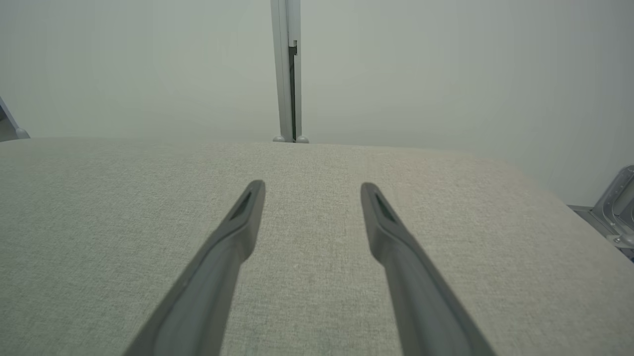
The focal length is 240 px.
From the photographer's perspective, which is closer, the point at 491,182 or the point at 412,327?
the point at 412,327

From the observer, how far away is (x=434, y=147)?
70.7cm

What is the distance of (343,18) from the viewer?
565 mm

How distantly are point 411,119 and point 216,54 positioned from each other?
1.809 ft

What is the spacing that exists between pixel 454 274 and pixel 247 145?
34.7 centimetres

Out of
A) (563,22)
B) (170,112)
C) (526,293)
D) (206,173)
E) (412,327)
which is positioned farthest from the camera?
(170,112)

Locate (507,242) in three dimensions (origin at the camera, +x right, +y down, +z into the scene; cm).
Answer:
(19.2, 6.8, 23.8)

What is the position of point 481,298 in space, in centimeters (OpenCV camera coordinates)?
(13.3, 9.9, 18.9)

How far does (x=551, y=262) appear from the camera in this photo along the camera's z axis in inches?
8.65

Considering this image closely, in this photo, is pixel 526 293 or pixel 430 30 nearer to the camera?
pixel 526 293

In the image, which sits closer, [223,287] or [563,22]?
[223,287]

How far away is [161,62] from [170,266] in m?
0.654

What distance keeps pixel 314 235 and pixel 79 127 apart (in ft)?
3.249

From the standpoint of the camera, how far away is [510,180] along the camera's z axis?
0.342 m

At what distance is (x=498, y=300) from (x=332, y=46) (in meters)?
0.599

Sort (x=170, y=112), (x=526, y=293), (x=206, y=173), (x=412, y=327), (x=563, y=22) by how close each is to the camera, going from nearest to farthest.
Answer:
(x=412, y=327)
(x=526, y=293)
(x=206, y=173)
(x=563, y=22)
(x=170, y=112)

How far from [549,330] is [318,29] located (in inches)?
25.50

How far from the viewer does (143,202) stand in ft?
0.890

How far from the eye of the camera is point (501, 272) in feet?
0.686

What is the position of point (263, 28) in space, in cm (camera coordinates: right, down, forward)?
(-12.7, -35.7, 58.6)

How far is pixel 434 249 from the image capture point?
0.746ft

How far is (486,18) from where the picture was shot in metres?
0.533

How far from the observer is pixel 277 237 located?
23.3cm
